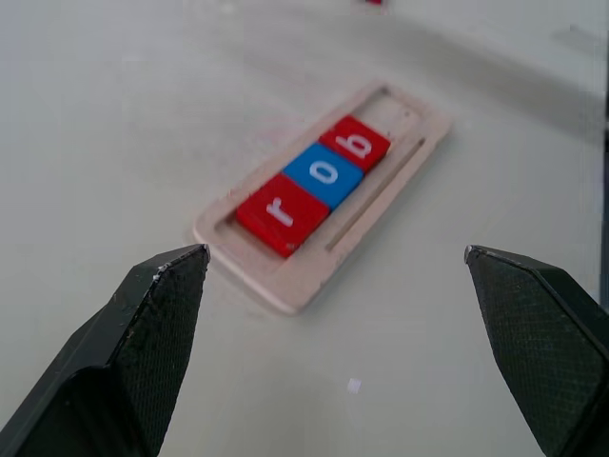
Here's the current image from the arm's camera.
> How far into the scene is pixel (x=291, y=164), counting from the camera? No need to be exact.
0.19 m
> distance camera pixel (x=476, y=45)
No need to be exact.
0.32 m
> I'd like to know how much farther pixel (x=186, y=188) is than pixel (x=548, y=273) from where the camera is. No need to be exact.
0.10 m
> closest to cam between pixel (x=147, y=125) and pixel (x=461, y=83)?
Pixel (x=147, y=125)
